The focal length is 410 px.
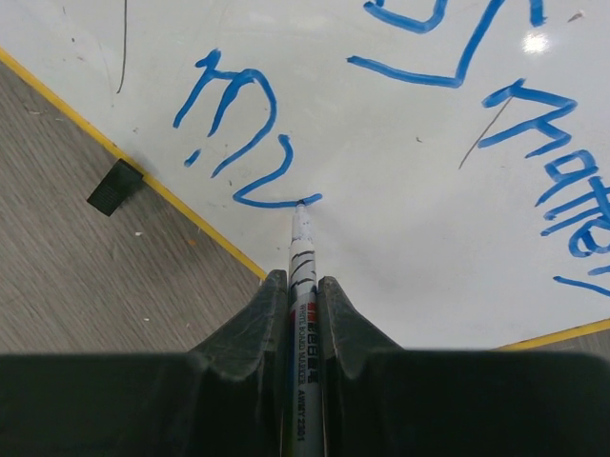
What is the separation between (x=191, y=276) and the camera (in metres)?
0.240

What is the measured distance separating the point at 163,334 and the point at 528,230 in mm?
196

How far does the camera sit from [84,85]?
0.588 ft

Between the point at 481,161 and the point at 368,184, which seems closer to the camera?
the point at 481,161

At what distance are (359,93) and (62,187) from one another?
0.160 meters

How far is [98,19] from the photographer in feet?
0.515

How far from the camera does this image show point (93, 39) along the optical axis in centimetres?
16.3

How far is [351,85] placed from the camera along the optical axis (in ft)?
0.478

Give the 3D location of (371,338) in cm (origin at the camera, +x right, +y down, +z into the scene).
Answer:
(1.4, 2.4, 8.8)

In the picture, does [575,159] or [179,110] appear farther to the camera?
[179,110]

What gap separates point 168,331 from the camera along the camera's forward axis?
0.780ft

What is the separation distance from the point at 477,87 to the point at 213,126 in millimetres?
103

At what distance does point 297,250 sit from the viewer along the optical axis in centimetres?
15.4

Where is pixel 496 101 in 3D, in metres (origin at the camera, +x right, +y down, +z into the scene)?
(0.063, -0.042, 0.135)

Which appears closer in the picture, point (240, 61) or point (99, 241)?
point (240, 61)

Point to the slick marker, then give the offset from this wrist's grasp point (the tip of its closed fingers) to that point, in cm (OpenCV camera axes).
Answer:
(301, 238), offset (-0.1, -1.6, 1.1)

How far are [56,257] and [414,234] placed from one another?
0.180m

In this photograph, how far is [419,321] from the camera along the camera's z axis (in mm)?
216
